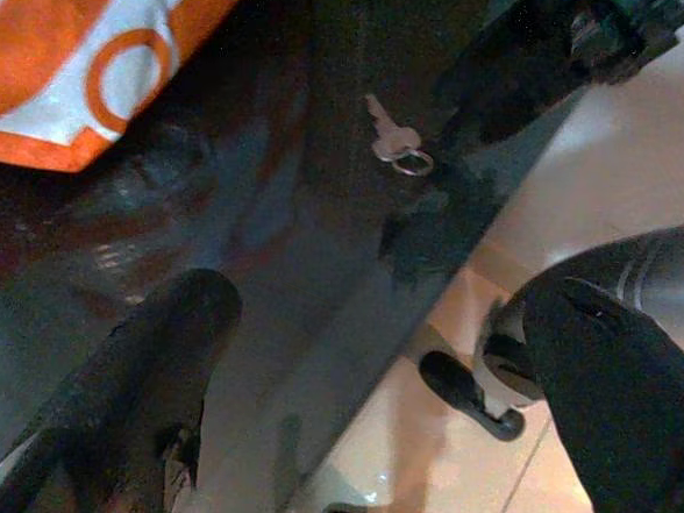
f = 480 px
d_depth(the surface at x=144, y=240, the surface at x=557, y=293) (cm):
15.9
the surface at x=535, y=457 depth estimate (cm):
81.1
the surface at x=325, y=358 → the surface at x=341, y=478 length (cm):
64.9
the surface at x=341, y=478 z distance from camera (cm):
79.0
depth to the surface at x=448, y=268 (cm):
24.7
